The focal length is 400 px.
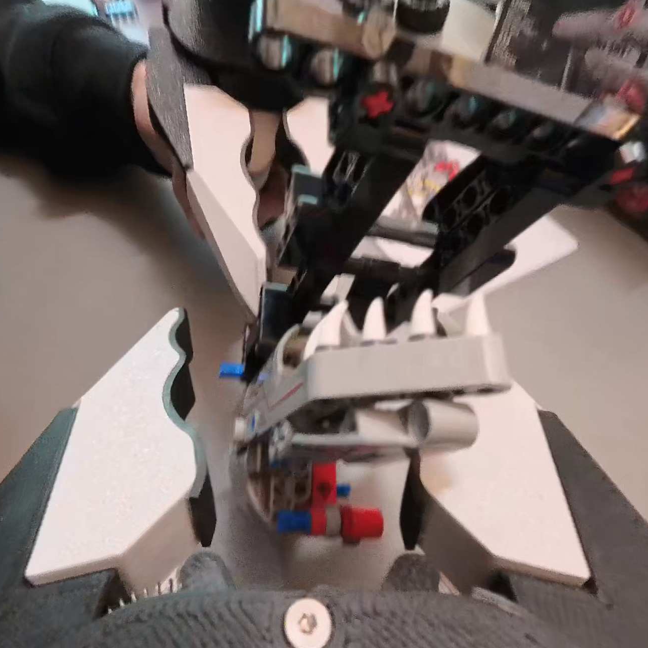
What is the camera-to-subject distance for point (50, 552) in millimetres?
57

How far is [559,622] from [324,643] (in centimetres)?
3.2

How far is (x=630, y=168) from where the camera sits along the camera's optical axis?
7.6cm

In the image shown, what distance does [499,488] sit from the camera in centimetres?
7.1

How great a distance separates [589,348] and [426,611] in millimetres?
252

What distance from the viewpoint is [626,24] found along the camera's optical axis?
0.874ft

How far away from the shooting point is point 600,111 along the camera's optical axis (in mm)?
74

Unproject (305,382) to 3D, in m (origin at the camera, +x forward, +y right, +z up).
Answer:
(0.071, -0.003, -0.011)

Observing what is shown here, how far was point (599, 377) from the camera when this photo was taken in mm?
242

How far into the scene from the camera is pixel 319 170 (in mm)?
166

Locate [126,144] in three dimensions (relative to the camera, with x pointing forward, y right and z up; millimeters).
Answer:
(264, -130, 116)

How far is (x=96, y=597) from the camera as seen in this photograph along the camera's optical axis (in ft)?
0.173

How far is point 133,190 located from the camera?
305 mm

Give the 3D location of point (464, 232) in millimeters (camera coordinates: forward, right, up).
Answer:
(105, 35, 22)
